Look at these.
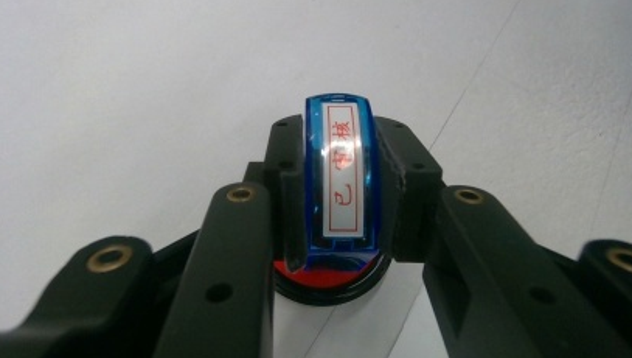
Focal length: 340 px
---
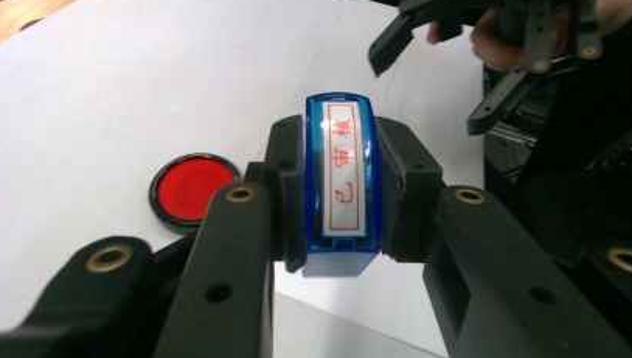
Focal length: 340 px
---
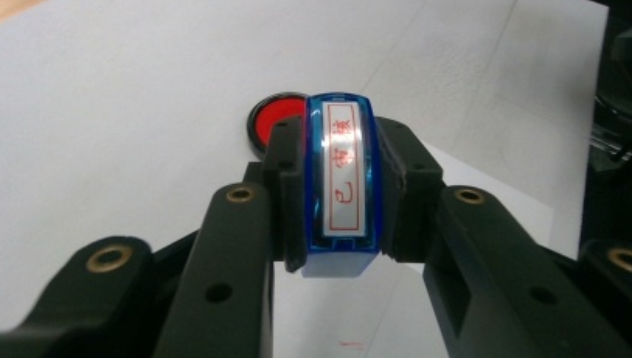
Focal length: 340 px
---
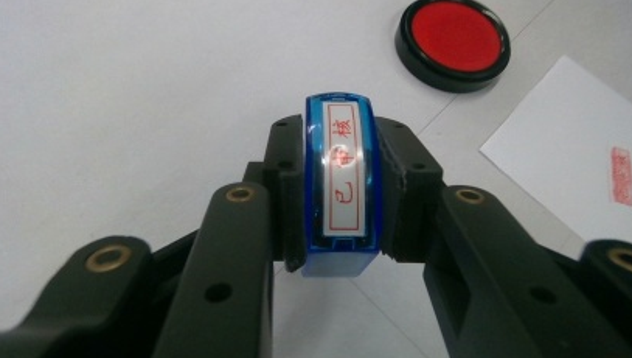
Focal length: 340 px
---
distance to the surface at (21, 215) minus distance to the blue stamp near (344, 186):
5.0 centimeters
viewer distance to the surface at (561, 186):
18.3 centimeters
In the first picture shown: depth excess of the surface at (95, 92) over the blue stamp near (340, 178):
8.4 centimeters
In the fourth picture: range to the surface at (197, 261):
5.9 centimeters
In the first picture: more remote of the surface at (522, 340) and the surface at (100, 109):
The surface at (100, 109)
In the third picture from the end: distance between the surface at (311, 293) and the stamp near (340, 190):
15.1 centimeters
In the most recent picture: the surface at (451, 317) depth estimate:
7.4 centimeters
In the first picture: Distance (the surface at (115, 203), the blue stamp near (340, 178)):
11.9 centimeters
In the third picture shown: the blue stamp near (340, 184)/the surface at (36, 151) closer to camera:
The blue stamp near (340, 184)
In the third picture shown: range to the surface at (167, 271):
7.1 centimeters
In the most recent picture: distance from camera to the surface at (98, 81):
17.8 centimeters
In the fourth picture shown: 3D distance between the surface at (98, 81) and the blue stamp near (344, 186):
15.8 centimeters
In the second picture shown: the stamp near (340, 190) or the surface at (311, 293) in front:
The stamp near (340, 190)
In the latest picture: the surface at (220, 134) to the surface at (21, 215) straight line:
9.4 centimeters
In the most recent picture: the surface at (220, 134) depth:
17.4 centimeters
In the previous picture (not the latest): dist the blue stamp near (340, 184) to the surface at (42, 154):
23.8 centimeters
